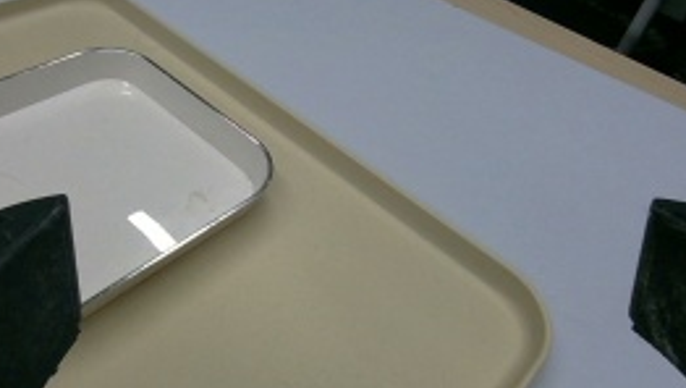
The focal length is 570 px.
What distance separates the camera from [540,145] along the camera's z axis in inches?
14.45

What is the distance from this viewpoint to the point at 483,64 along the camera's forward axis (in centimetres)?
42.7

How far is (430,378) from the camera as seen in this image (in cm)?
23.6

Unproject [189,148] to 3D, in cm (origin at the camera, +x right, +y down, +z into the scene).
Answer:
(-8.4, -2.5, 30.6)

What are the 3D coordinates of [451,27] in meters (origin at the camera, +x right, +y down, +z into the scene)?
(0.086, -0.133, 0.459)

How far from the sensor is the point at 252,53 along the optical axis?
385mm

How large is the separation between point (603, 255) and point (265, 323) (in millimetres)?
183

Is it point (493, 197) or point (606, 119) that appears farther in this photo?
point (606, 119)

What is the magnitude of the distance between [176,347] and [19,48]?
236mm

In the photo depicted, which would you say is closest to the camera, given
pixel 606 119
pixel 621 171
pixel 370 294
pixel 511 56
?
pixel 370 294

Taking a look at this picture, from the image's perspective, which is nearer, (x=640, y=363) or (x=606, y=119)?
(x=640, y=363)

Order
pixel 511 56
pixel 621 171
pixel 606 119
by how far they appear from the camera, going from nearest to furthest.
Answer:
pixel 621 171
pixel 606 119
pixel 511 56

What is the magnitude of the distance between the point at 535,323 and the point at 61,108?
0.27 m

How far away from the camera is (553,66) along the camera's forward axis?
1.454ft

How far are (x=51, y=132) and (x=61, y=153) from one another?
19 millimetres

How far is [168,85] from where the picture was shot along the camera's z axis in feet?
1.07

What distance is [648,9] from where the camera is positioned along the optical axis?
60.83 inches

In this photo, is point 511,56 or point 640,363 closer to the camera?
point 640,363

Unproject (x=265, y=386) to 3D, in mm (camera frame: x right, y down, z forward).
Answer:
(-30, 74, 220)

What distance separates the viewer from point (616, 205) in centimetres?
33.9

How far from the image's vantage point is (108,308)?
230 millimetres

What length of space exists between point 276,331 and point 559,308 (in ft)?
0.44

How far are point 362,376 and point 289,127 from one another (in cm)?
14.9
